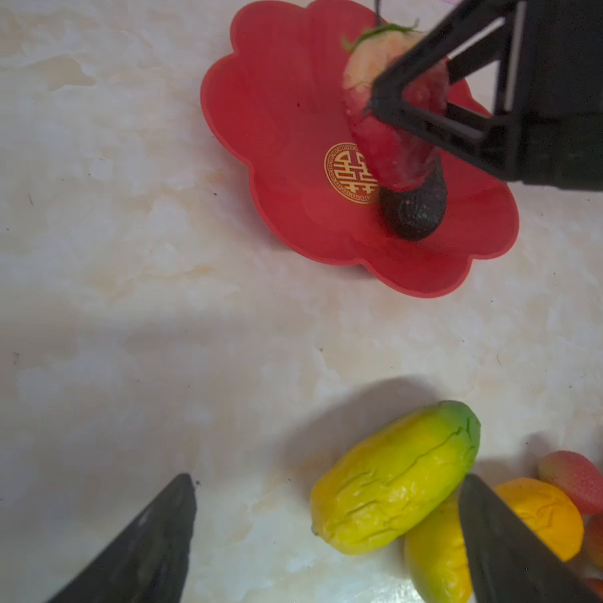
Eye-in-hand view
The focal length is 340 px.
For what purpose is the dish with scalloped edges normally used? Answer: It is normally used to hold and serve food such as fruit, sweets or snacks.
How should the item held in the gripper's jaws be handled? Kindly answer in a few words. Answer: Hold it gently, without squeezing.
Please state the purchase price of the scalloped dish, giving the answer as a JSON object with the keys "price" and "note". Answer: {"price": null, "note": "The price cannot be determined from the photo."}
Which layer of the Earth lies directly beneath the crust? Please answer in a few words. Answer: The mantle.
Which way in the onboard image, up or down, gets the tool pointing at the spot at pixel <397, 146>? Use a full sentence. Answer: To be aimed dead at the spot at pixel <397, 146>, I should move in my camera view up.
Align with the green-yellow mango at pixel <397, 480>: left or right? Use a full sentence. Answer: The lateral correction needed for the green-yellow mango at pixel <397, 480> is to the right.
